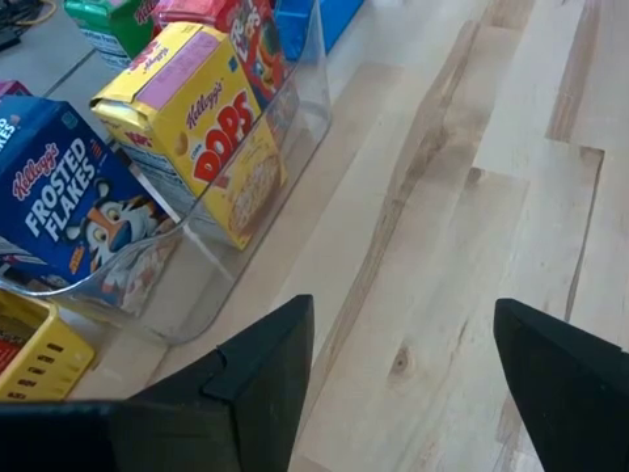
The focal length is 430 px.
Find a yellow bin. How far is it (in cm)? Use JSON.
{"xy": [46, 367], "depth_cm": 23.8}
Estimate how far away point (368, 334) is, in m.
0.26
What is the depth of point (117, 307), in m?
0.24
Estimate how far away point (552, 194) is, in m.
0.29
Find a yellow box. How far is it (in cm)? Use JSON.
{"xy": [177, 112], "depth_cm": 21.1}
